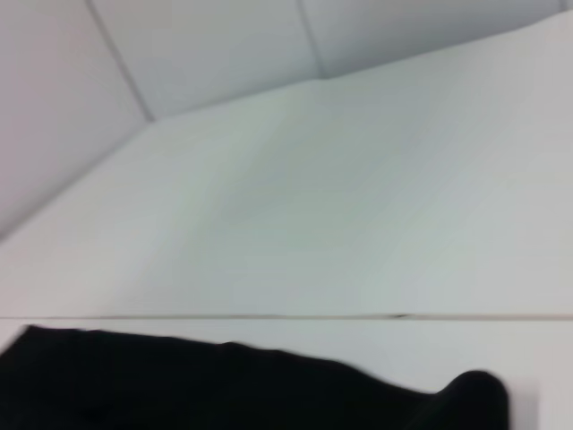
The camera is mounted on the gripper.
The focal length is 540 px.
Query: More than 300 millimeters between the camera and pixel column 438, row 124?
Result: yes
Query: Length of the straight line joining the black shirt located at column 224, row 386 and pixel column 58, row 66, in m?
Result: 0.802 meters
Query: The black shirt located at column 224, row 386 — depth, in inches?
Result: 15.3 inches
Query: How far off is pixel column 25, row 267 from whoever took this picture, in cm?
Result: 72.4 centimeters
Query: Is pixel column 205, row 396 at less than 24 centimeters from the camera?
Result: no
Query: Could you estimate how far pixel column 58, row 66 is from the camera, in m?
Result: 0.983 meters
